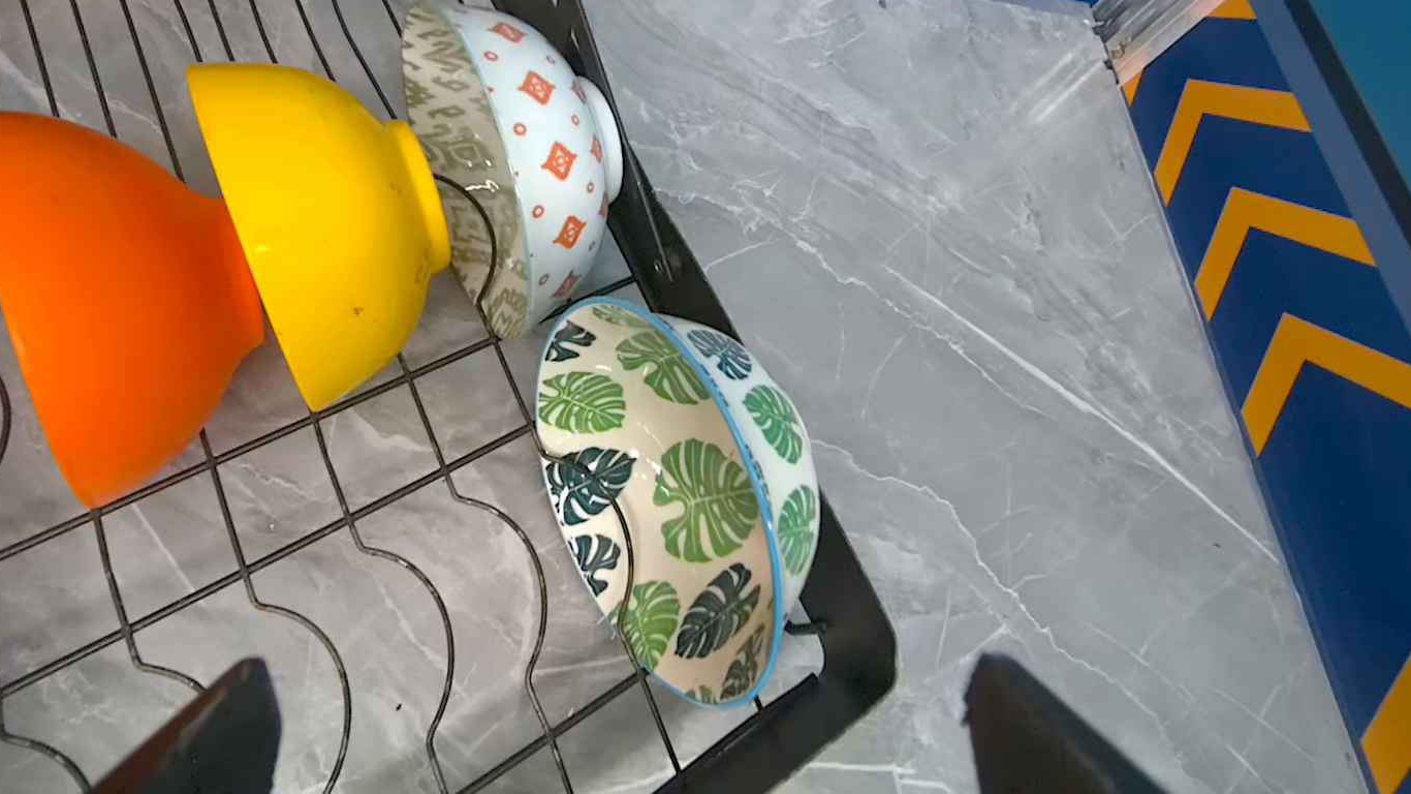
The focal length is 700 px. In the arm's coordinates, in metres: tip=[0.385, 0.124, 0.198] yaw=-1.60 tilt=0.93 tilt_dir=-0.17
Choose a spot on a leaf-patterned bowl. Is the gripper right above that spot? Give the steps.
Leaf-patterned bowl: at (669, 428)
Going straight down, the gripper lands at: (537, 675)
Offset right in the image ≈ 0.045 m
Offset up in the image ≈ 0.081 m
Image right, in the arm's axes = (cos(yaw), sin(yaw)) = (cos(-1.60), sin(-1.60)) = (-0.029, -1.000)
Image up, in the arm's axes = (-sin(yaw), cos(yaw)) = (1.000, -0.029)
Move = offset right × image right + offset up × image up = 0.045 × (-0.029, -1.000) + 0.081 × (1.000, -0.029) = (0.080, -0.047) m
Target = tip + move = (0.385, 0.124) + (0.080, -0.047) = (0.465, 0.077) m
Distance to move = √(0.080² + (-0.047)²) = 0.093 m
Lined up (within 0.02 m)? 0.093 ≥ 0.02, so no
